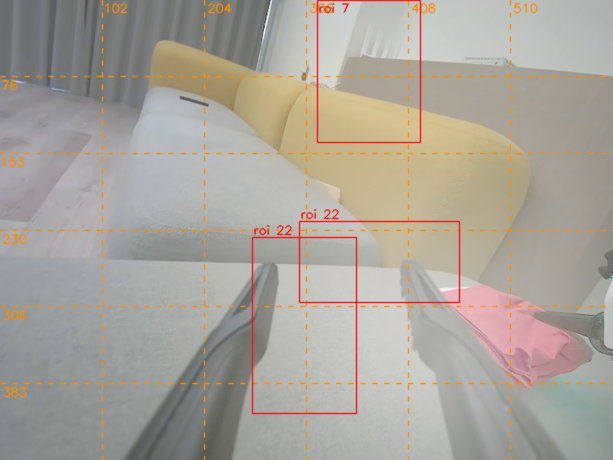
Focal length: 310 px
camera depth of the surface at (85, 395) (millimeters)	197
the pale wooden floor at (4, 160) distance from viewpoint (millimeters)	1356
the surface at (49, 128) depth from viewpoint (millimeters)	1916
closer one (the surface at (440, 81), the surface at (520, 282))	surface at (520, 282)
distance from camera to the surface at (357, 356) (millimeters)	291
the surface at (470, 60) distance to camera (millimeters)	1336
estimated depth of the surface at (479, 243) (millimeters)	781
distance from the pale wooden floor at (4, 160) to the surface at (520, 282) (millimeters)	1964
